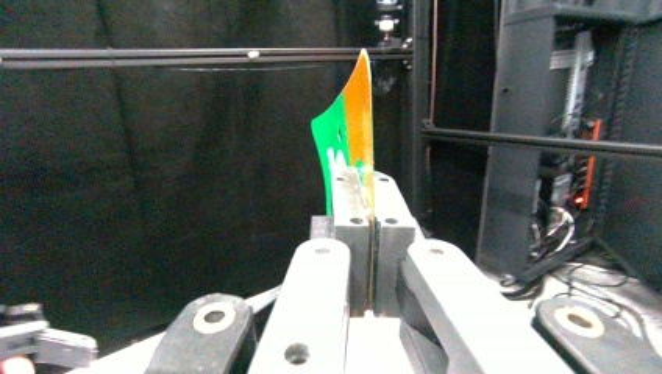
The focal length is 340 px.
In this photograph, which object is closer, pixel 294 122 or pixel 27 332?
pixel 27 332

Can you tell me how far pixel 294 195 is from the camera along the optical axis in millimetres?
1253

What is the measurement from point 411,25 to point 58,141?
46.62 inches

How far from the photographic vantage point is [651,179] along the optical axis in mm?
1293

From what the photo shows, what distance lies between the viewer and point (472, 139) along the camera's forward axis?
46.24 inches

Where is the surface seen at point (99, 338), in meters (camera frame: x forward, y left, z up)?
(1.030, 0.708, -0.468)

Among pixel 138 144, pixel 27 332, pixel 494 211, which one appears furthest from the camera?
pixel 494 211

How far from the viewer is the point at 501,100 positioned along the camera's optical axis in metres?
1.342

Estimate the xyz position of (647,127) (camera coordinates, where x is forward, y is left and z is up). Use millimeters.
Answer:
(1305, -1226, 231)

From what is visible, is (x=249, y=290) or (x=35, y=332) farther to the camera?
(x=249, y=290)

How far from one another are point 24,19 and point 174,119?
385mm

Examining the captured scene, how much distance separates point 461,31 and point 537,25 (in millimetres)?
258

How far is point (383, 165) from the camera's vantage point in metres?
1.406

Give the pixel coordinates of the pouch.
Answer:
(353,123)

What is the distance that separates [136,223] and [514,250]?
1.450 metres

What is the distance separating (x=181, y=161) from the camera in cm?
104.1

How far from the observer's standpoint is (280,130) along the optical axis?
45.95 inches

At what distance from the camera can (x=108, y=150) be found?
94.1cm
